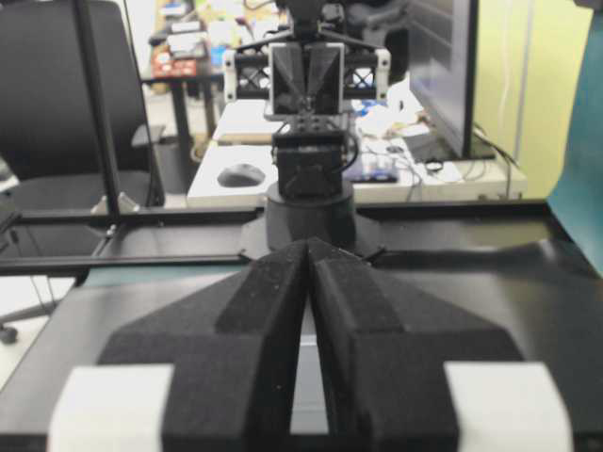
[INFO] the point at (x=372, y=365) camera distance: 8.0cm
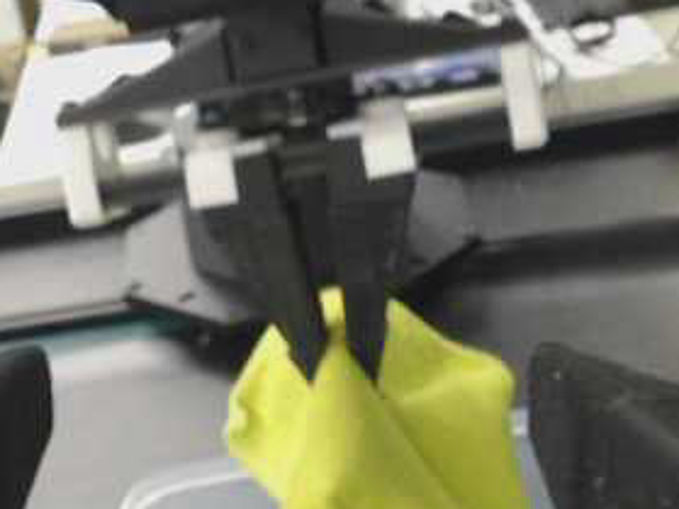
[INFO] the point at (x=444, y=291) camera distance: 82.0cm
